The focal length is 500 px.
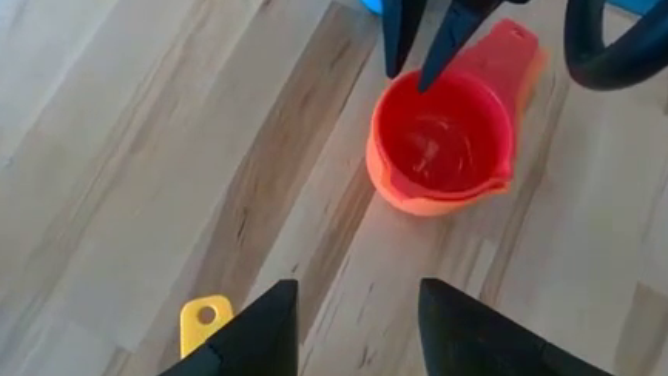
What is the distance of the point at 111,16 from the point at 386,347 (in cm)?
29.5

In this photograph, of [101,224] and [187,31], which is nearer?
[101,224]

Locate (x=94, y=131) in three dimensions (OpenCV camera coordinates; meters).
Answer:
(-0.159, -0.037, 0.329)

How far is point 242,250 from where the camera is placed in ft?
1.036

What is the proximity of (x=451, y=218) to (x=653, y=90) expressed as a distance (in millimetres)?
188

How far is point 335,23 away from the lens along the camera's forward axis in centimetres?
36.9

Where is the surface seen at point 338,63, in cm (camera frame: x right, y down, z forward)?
(0.3, -8.8, 36.0)

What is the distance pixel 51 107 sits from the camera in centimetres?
33.2

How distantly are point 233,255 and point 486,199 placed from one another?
6.78 inches

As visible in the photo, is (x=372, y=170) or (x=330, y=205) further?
(x=330, y=205)

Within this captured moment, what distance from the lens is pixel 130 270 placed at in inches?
12.04

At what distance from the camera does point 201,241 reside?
31.5 cm

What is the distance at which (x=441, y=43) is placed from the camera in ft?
0.810

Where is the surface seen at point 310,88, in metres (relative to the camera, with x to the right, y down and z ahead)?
(-0.016, -0.069, 0.353)

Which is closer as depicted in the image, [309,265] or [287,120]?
[309,265]

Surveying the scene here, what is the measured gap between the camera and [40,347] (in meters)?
0.288

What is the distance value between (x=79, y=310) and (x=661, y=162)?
1.326 ft

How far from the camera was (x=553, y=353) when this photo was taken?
7.1 centimetres

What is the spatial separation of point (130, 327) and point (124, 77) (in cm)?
16.8

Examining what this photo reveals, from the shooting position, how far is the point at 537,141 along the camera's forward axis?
1.171 ft

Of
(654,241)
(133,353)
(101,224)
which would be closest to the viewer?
(133,353)

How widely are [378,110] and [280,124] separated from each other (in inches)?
3.30

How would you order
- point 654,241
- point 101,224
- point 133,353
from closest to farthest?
point 133,353, point 101,224, point 654,241
